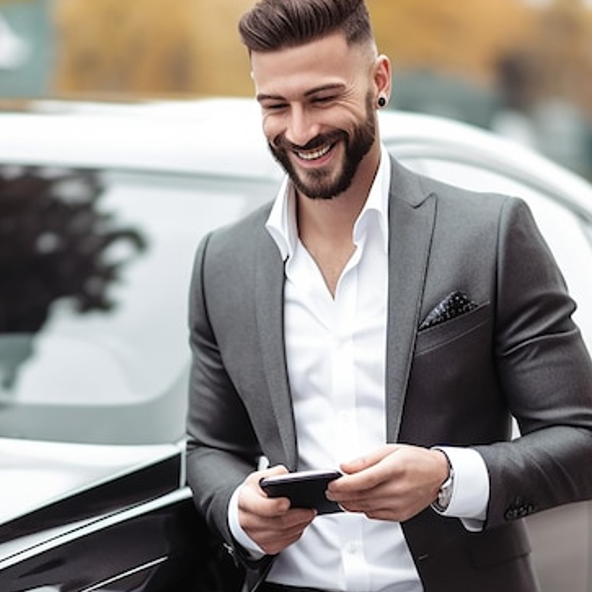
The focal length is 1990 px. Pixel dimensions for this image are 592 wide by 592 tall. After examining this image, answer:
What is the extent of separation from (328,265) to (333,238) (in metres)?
0.04

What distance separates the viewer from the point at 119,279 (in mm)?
3771

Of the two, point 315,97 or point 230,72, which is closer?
point 315,97

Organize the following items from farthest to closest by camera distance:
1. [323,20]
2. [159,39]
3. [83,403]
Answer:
[159,39] > [83,403] > [323,20]

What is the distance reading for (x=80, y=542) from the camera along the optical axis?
9.11 feet

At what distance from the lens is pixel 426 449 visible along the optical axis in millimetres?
2710

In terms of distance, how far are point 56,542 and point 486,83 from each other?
170 ft

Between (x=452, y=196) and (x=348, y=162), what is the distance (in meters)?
0.19

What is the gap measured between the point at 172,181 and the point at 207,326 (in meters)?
0.76

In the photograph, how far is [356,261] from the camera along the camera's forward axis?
2.85 metres

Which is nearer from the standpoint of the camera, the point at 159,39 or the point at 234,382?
the point at 234,382

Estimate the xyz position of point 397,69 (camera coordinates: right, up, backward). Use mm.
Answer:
(2361, 5290, -46699)

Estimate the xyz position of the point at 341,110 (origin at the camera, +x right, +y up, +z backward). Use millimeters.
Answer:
(63, 258, -2772)

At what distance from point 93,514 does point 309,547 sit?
1.03 feet

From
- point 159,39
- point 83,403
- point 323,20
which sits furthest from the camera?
point 159,39

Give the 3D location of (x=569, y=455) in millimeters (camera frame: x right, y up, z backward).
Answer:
(382, -223, -2773)

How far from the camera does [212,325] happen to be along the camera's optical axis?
9.81ft

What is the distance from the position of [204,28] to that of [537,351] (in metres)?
30.7

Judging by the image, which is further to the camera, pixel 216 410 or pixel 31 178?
pixel 31 178

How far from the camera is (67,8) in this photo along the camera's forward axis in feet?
110

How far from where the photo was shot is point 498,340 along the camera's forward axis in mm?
2810

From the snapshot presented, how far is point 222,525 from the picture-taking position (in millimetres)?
2803

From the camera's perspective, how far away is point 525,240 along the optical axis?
2.83 m
